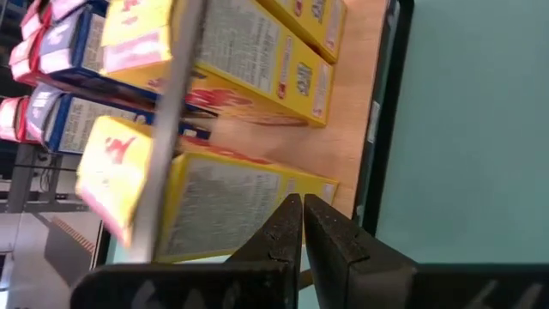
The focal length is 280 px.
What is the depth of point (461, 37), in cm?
19.2
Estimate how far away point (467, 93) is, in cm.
18.5
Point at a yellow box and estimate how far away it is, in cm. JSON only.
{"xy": [262, 82], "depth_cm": 14.0}
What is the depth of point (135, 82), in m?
0.146
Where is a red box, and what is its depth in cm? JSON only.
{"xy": [14, 106], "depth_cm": 24.5}
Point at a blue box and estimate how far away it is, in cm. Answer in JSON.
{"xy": [63, 112], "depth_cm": 17.8}
